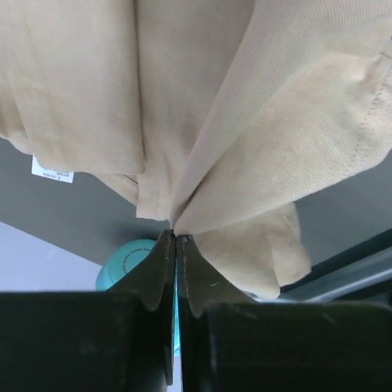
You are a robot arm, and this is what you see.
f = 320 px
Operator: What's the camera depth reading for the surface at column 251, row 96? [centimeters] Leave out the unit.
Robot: 12.7
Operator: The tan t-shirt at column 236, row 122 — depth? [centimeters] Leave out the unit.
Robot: 13.0
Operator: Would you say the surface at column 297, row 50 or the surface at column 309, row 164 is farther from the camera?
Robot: surface at column 309, row 164
